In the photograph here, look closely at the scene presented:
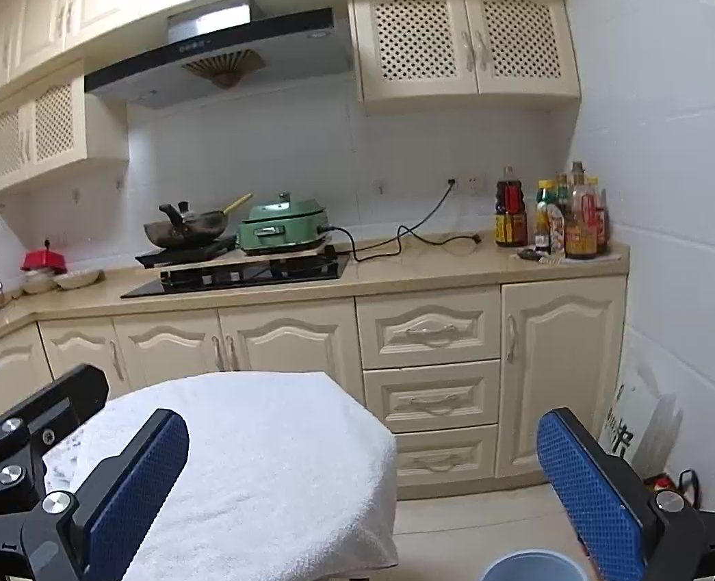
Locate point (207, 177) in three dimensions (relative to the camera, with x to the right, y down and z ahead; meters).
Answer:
(-0.607, -0.456, 1.593)

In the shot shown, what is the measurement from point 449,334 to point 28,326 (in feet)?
4.720

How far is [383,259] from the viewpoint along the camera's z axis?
1.382m

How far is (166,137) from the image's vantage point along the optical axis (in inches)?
61.44

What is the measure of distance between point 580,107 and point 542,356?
0.829 metres

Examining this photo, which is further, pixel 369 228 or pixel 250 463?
pixel 369 228

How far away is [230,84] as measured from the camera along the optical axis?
134.0cm

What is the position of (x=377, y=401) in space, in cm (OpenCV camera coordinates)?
(5.7, 31.8, 118.3)

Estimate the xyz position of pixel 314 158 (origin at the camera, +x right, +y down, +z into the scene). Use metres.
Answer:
(-0.165, -0.504, 1.556)

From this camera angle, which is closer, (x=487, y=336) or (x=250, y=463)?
(x=250, y=463)

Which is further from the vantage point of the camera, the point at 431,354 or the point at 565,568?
the point at 431,354

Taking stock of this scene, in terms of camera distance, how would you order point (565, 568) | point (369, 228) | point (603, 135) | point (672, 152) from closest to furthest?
point (565, 568) < point (672, 152) < point (603, 135) < point (369, 228)

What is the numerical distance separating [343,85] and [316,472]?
1.418m

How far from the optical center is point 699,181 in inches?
26.35

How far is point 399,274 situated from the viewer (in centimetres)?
113.8

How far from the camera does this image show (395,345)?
1.135 metres

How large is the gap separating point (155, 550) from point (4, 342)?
1.245 m

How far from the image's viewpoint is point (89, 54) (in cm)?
117.9

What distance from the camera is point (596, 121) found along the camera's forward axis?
1.092 meters

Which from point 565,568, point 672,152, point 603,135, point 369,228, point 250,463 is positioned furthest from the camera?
point 369,228

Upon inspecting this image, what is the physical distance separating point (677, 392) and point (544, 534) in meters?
0.588

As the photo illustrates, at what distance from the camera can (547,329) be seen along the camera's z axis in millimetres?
1095

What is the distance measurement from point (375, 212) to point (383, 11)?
2.454 feet
